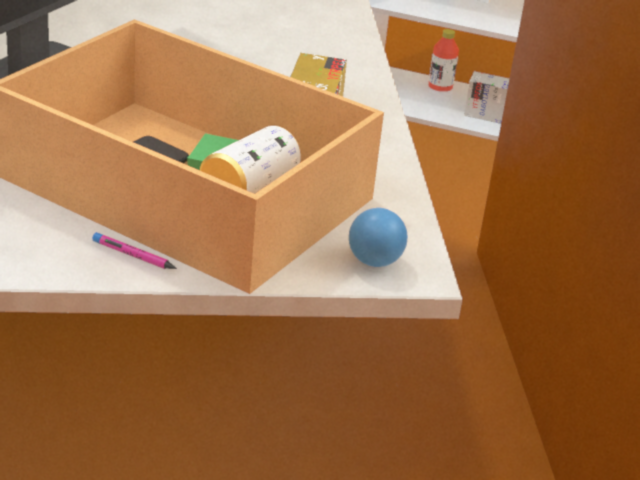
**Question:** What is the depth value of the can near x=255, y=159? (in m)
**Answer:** 1.43m

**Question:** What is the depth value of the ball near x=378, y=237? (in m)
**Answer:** 1.38m

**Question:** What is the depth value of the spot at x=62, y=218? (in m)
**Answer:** 1.45m

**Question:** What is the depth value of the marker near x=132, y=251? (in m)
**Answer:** 1.39m

